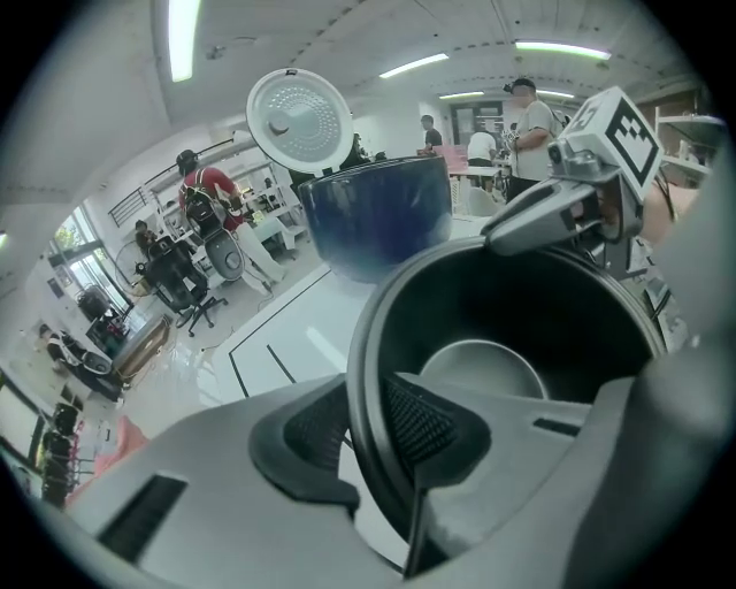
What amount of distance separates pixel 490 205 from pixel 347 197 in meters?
1.053

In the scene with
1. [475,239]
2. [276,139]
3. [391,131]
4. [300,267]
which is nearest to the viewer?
[475,239]

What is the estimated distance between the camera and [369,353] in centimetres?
9.7

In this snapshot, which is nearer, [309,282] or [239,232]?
[309,282]

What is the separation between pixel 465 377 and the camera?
0.140 meters

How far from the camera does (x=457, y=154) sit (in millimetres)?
1562

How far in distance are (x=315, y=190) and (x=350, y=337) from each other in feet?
0.763

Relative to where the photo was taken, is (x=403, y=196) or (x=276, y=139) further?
(x=276, y=139)

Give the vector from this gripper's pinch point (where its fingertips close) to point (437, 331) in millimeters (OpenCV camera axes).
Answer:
(56, -17, 35)

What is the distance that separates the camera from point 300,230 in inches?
113.65

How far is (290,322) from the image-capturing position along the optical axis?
32.9 cm

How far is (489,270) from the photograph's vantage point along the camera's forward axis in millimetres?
143

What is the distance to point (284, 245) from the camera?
7.701 feet

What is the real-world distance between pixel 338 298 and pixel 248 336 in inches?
8.30

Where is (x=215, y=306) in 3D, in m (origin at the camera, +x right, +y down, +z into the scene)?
(-2.086, 0.216, 1.978)

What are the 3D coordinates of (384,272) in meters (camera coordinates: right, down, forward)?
(0.032, -0.032, 0.284)

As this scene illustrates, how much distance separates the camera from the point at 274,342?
11.79 inches

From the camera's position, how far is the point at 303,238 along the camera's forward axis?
9.769 ft

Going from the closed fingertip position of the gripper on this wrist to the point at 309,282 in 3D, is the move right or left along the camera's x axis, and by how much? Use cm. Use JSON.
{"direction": "left", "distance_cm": 14.5}

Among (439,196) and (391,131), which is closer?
(439,196)

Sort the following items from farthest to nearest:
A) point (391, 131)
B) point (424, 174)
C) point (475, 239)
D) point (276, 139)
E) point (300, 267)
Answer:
point (391, 131) > point (300, 267) > point (276, 139) > point (424, 174) > point (475, 239)

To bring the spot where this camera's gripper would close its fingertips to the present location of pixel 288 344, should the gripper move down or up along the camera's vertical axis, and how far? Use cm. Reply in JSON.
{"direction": "down", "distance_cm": 4.3}

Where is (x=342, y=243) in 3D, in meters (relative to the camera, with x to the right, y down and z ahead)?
(-0.036, -0.075, 0.264)

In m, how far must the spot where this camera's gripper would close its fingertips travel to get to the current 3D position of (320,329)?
0.212

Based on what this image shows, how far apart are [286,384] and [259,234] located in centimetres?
224.5

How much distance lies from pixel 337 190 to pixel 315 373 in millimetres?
264

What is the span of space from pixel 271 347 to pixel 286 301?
0.397 feet
